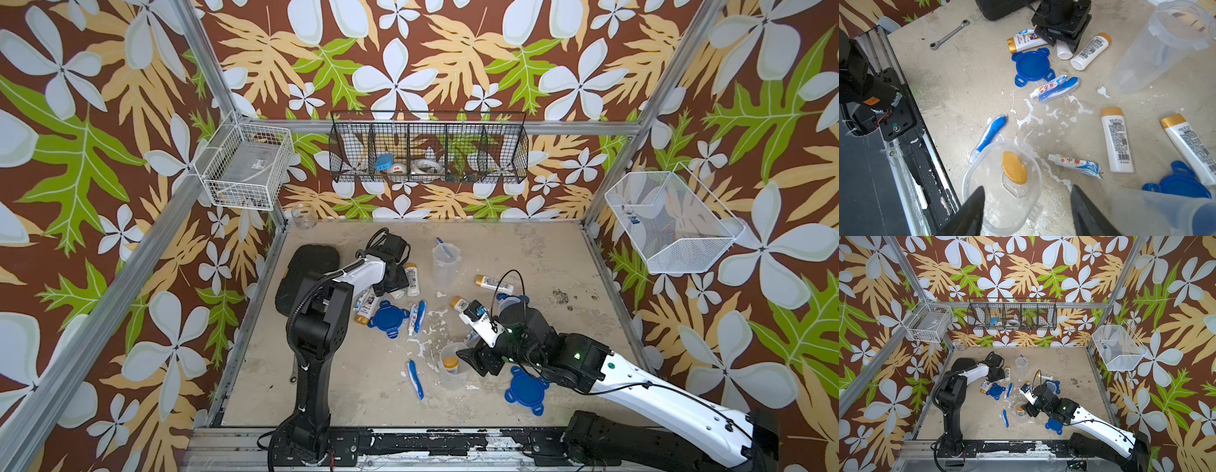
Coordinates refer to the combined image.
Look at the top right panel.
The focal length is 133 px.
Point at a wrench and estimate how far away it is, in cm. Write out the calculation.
Pixel: (949, 34)
Opposite edges: (931, 48), (968, 21)
Size in pixels = sqrt((968 - 931)**2 + (48 - 21)**2) = 46 px
Real size ~ 13.8 cm
Distance from the camera = focal length * real size / size in pixels = 133 * 13.8 / 46 = 39.9 cm
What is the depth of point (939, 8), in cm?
45.8
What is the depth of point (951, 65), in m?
0.370
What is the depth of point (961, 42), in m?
0.397
